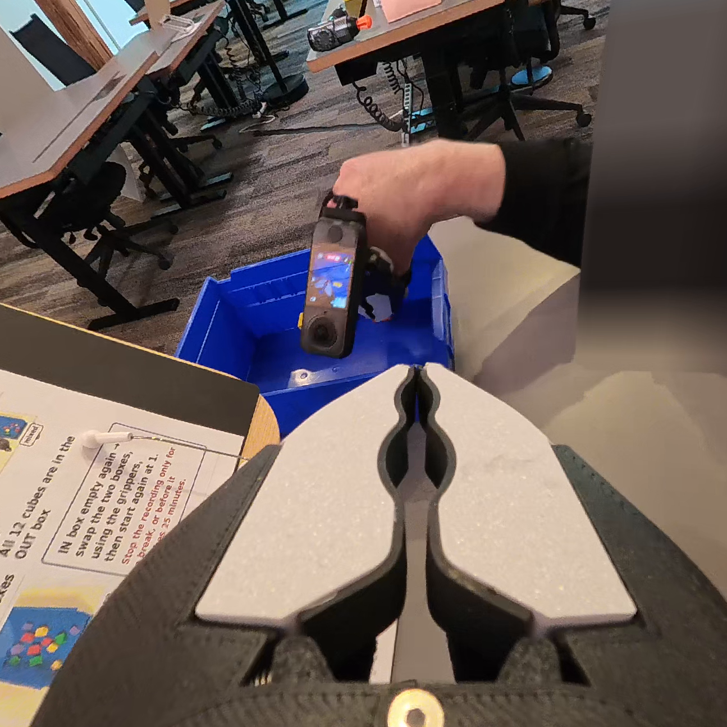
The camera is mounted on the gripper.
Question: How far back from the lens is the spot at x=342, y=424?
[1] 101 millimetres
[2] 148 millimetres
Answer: 1

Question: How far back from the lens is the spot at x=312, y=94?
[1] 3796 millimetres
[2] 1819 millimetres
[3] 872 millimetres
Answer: 1

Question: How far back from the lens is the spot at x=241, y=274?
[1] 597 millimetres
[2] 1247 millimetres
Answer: 1

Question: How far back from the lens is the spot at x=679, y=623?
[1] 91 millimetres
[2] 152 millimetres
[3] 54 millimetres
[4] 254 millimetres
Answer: 3

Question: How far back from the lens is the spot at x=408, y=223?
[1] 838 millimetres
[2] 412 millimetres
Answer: 2

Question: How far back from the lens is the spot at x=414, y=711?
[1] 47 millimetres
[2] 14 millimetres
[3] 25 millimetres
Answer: 1

